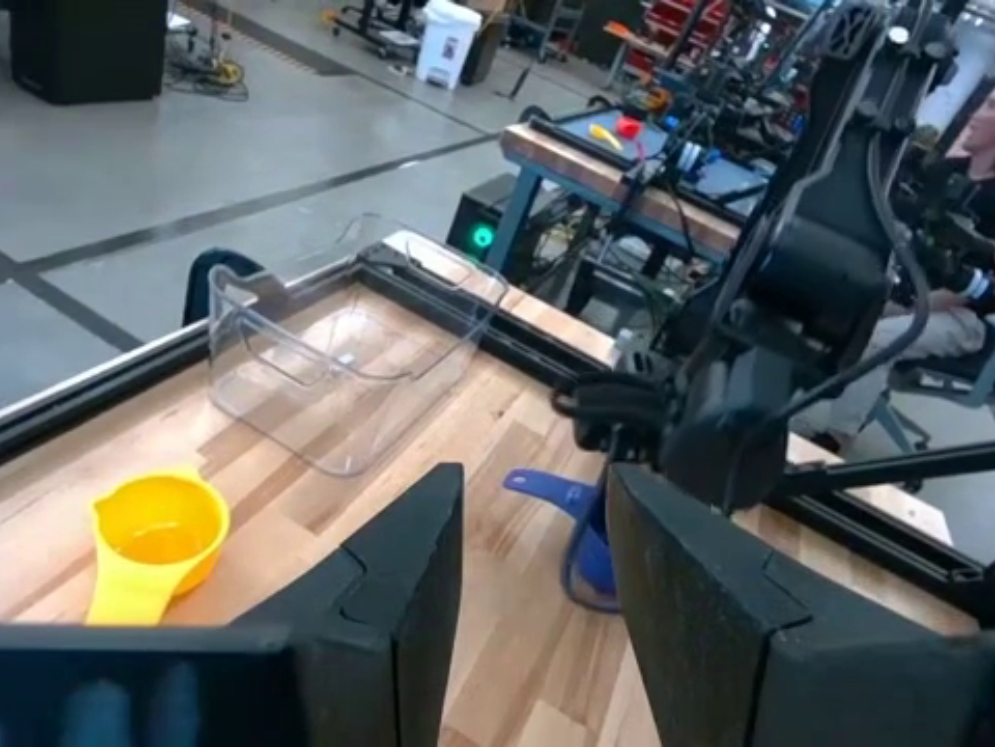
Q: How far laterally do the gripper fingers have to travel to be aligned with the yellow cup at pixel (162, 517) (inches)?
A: Looks like 8.3 in left.
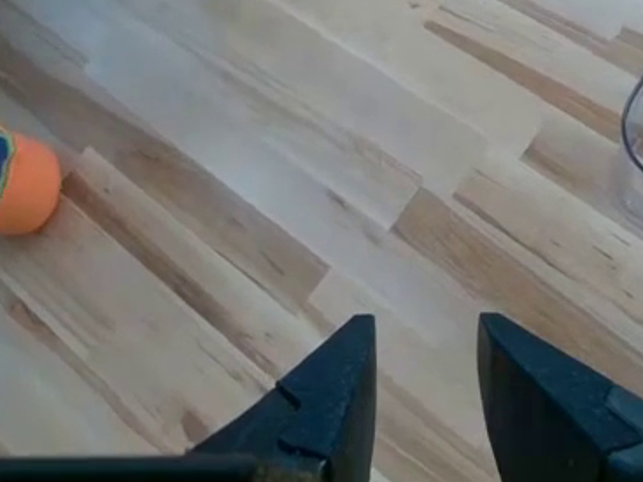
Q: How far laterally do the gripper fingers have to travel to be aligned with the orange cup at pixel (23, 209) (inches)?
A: Looks like 11.1 in left.
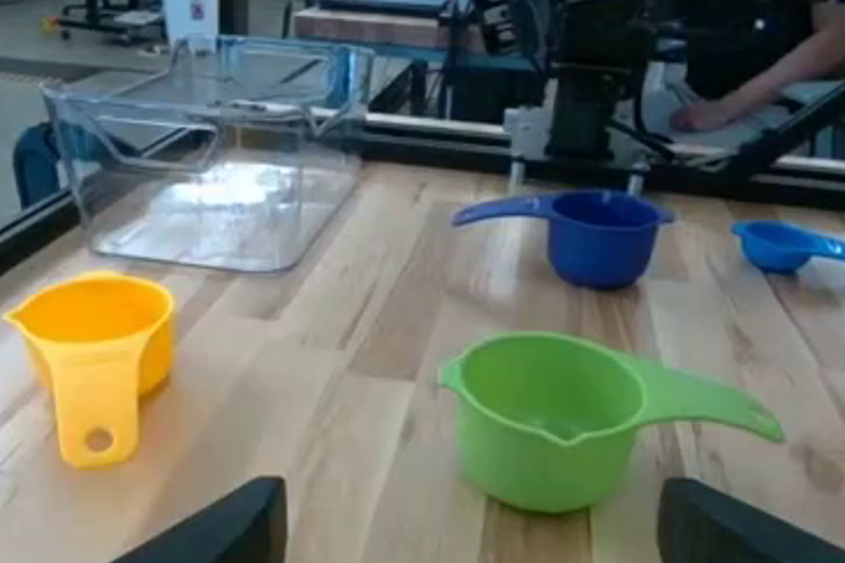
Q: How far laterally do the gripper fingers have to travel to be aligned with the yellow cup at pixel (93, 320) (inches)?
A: Looks like 6.9 in left.
